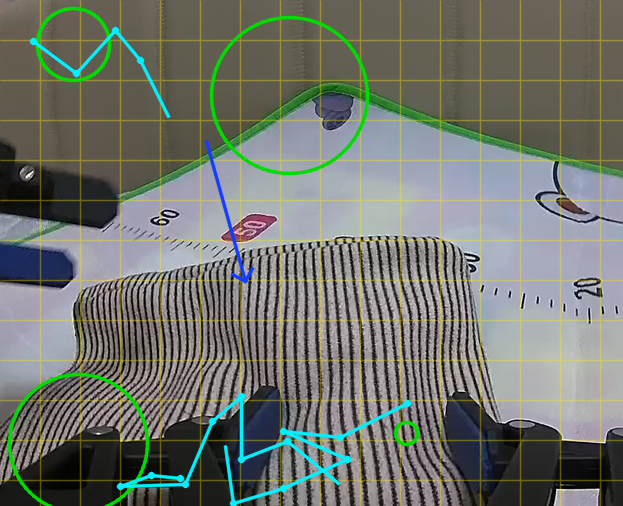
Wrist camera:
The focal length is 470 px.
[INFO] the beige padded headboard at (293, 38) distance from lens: 21in
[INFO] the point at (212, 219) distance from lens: 18in
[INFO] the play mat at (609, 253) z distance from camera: 14in
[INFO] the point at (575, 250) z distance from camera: 14in
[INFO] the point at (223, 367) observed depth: 6in
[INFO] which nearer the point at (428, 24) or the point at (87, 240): the point at (87, 240)
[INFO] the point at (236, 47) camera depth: 21in
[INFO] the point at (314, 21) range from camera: 21in
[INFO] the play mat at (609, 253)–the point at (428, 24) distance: 13in
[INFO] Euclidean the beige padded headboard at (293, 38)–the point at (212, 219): 10in
